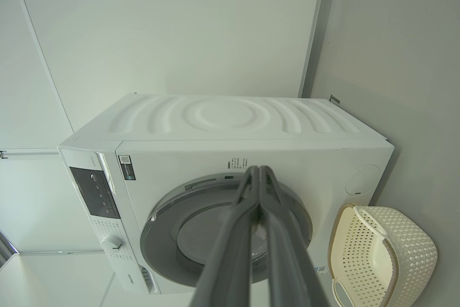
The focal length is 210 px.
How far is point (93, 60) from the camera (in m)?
0.805
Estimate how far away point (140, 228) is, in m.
0.539
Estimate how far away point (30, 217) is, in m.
1.213
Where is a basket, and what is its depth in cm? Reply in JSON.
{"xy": [396, 265], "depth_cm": 41.4}
